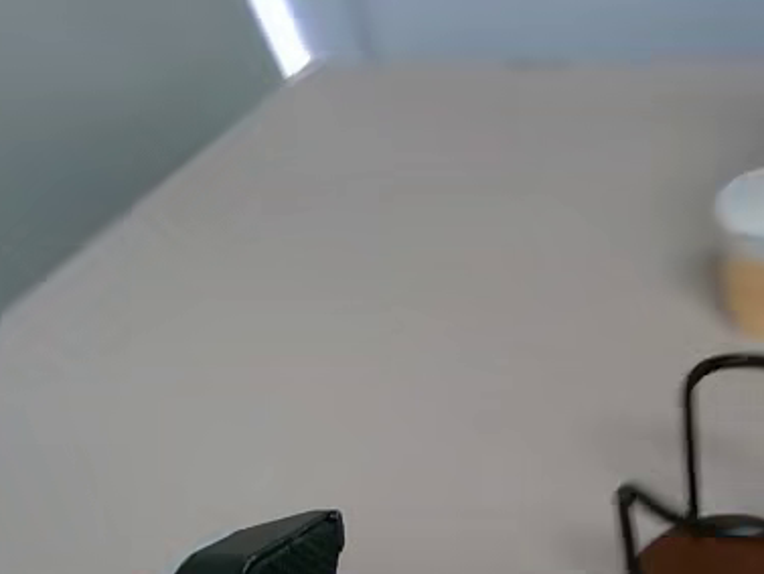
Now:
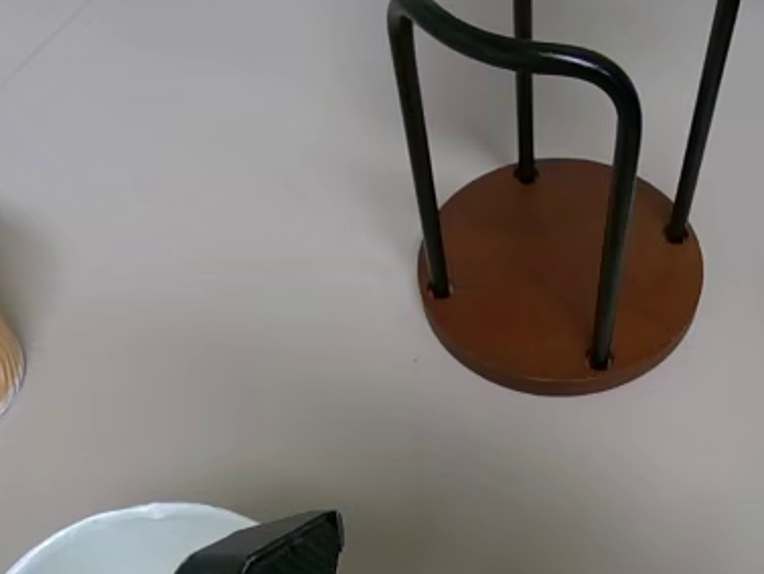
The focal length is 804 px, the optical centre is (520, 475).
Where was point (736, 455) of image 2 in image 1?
out of view
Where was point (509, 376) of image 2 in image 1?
out of view
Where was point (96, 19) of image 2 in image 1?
[346, 414]
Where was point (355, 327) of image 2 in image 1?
out of view
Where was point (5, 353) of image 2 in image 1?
out of view
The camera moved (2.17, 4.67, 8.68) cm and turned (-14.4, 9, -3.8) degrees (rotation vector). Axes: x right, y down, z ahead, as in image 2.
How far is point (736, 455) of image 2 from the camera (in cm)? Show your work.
Same point in image 1: out of view, so can't triangulate
Depth ≈ 27.6 cm
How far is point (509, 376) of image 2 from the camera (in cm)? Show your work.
Same point in image 1: out of view, so can't triangulate
Depth ≈ 27.8 cm
